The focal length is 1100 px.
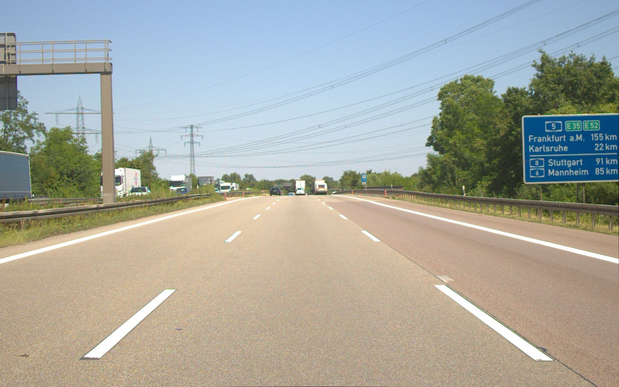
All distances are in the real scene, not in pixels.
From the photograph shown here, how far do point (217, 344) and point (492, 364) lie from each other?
2632 millimetres

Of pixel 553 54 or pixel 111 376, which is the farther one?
pixel 553 54

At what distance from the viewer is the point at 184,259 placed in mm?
20654

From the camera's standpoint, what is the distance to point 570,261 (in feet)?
67.3

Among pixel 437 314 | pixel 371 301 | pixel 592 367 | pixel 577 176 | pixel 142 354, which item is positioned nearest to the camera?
pixel 592 367

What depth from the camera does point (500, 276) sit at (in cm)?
1732

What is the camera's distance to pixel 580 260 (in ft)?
67.2

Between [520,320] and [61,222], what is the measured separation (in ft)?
75.8

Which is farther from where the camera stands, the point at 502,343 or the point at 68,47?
the point at 68,47

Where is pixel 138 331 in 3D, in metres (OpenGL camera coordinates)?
(-1.70, -1.41, -11.09)

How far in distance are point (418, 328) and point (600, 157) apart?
39.9 m

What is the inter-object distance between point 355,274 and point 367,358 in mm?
8373

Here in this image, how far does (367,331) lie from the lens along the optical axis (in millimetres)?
11127

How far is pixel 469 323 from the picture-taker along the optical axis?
38.1 feet

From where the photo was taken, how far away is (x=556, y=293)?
14635 millimetres

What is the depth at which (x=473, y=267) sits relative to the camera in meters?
19.1

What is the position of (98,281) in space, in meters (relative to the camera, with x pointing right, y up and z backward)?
(-3.16, -1.37, -16.70)

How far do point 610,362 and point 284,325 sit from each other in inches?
147

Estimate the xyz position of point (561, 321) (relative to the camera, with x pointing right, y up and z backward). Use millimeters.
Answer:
(2743, -1410, -11944)

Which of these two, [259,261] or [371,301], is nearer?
[371,301]

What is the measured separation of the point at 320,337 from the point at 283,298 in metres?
3.65

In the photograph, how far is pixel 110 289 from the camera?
1528 centimetres

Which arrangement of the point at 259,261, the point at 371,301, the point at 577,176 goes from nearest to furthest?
the point at 371,301 < the point at 259,261 < the point at 577,176
